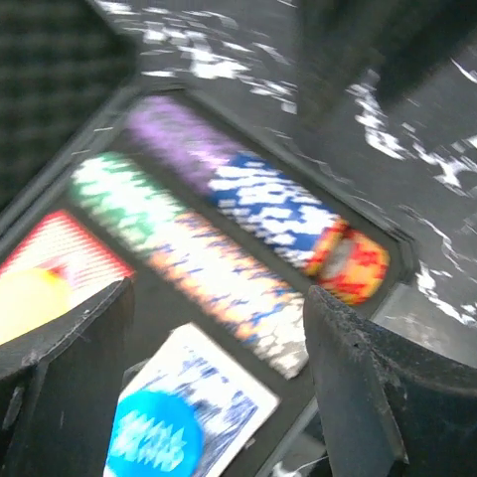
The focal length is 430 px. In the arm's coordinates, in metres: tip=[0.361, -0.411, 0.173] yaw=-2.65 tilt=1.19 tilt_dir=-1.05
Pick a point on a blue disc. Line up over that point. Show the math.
Blue disc: pixel (157, 432)
Spot straight below the gripper: (228, 325)
Error right in the image ≈ -0.034 m
Error up in the image ≈ -0.053 m
Image right, in the arm's axes = (cos(yaw), sin(yaw)) = (cos(-2.65), sin(-2.65)) = (-0.882, -0.472)
Image up, in the arm's axes = (-sin(yaw), cos(yaw)) = (0.472, -0.882)
Move = error right · image right + error up · image up = -0.034 · (-0.882, -0.472) + (-0.053) · (0.472, -0.882) = (0.005, 0.063) m
Target = tip + move = (0.361, -0.411) + (0.005, 0.063) = (0.366, -0.348) m
Length of the move = √(0.005² + 0.063²) = 0.063 m
Lined up already (within 0.02 m)? 0.063 ≥ 0.02, so no
